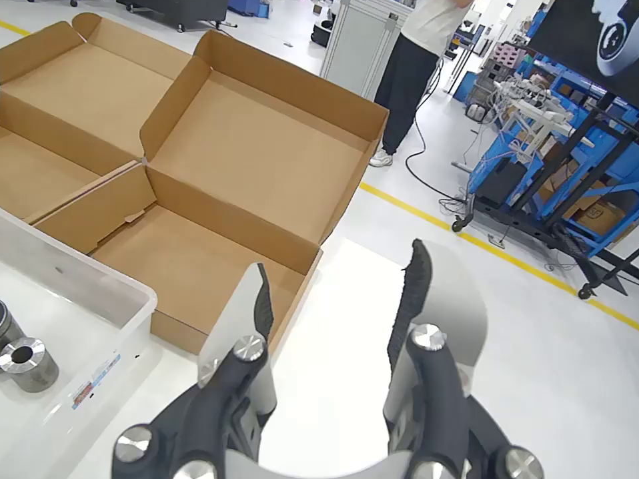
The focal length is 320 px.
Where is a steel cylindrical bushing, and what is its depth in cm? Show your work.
Position in the image: (23, 359)
Opposite edges: (13, 342), (43, 390)
Size in pixels = √((43 - 13)² + (390 - 342)²) = 57 px
Physical size ≈ 5.7 cm
Depth = focal length · physical size / size in pixels = 320 · 5.7 / 57 = 32.0 cm
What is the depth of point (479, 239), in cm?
209.3
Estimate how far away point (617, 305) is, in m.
2.097
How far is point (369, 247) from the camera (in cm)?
166.1
